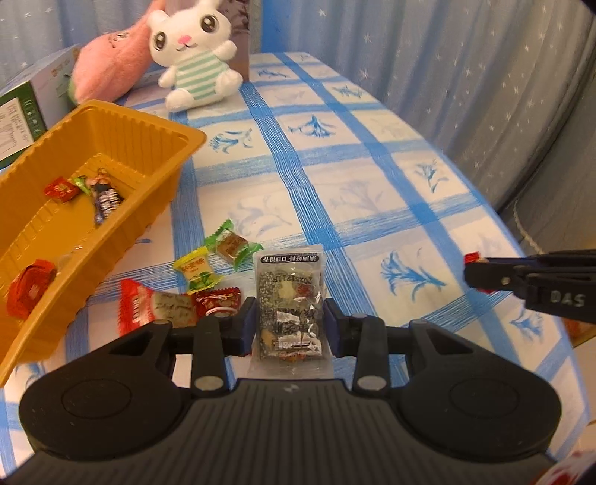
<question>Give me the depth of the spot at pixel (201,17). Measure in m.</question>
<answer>0.278 metres.</answer>
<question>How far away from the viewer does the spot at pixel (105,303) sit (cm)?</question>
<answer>19.0 centimetres.</answer>
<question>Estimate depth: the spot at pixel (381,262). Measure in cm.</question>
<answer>23.8 centimetres.</answer>
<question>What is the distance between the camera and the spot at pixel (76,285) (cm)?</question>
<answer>15.9 centimetres.</answer>
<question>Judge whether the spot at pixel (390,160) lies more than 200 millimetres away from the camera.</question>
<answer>Yes.</answer>
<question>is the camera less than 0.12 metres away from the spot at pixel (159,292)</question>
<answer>No.</answer>
